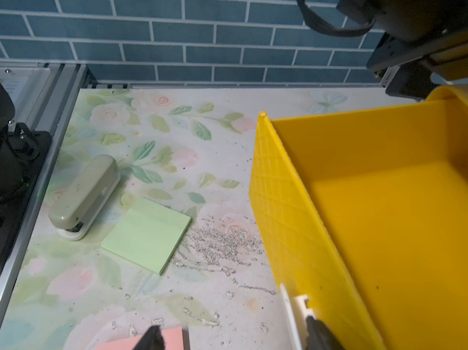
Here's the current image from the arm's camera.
<question>Which way should a virtual pan shift the view, left or right, so that the green note drifts toward the edge?</question>
<answer>right</answer>
<question>To centre the yellow plastic drawer at pixel (424, 210) in the photo, should the yellow plastic drawer at pixel (424, 210) be slid right or left, as seen from the camera?</question>
<answer>left</answer>
<question>To extend this photo's scene beyond the gripper, continuing away from the green note, should I add canvas on the right or left edge?</question>
<answer>right</answer>
